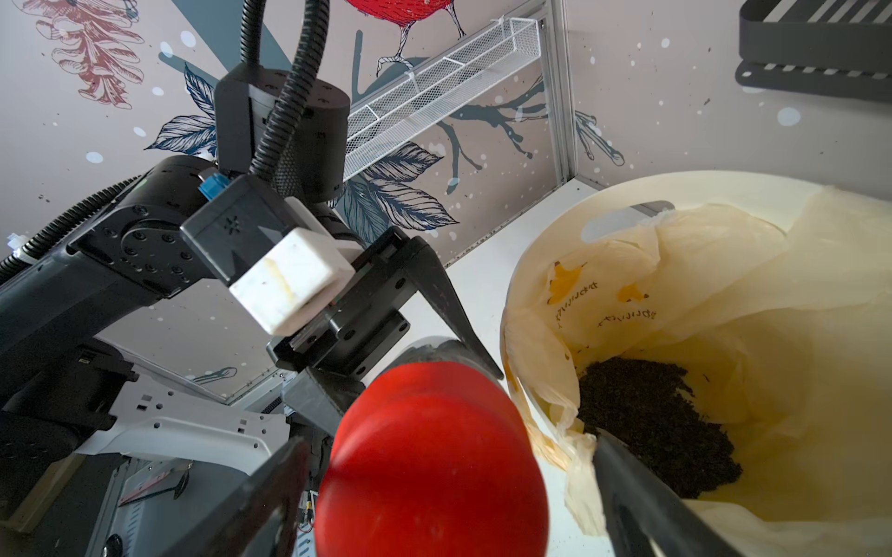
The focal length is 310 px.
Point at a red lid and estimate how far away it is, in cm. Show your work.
Location: (432, 484)
Opposite edges: (331, 459), (534, 459)
Size in the image = 534 - 331 = 203 px
Physical size ≈ 5.4 cm
Depth = focal length * physical size / size in the image = 310 * 5.4 / 203 = 8.2 cm
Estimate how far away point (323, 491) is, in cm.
8.1
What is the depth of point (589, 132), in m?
0.711
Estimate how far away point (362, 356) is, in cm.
20.9
